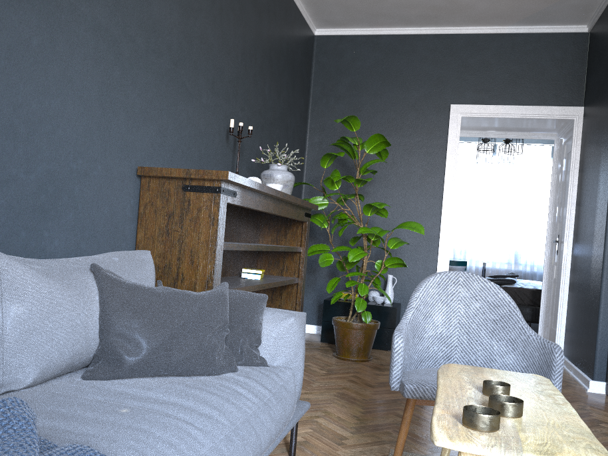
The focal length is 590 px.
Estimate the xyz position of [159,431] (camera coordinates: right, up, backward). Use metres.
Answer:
(-0.34, -0.48, -1.37)

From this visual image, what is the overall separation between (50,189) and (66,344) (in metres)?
0.74

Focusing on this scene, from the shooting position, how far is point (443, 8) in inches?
205

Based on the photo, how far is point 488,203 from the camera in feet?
33.7

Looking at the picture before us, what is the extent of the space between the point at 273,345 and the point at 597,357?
115 inches

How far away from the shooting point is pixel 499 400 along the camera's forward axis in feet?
4.27

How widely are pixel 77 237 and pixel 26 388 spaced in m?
0.87

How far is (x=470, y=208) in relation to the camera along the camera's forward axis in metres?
9.87

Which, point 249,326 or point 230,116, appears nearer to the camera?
point 249,326

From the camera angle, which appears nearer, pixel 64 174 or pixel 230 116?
pixel 64 174

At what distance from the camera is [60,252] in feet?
7.37

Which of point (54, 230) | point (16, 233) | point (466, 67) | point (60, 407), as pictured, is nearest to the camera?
point (60, 407)

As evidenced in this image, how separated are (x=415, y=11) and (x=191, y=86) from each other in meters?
2.82

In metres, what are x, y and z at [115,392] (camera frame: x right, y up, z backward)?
(-0.53, -0.46, -1.63)

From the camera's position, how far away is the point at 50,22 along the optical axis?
2108 mm

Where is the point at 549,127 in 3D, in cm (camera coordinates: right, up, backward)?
(245, 100, -601)

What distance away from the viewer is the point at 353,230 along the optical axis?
226 inches

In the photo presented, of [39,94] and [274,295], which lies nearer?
[39,94]

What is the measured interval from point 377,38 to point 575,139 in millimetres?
2049

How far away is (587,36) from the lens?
17.6 ft

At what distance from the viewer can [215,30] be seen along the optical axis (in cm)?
354

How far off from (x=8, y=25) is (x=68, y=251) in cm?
84

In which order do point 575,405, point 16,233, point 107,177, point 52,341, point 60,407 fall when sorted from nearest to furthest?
point 60,407
point 52,341
point 16,233
point 107,177
point 575,405
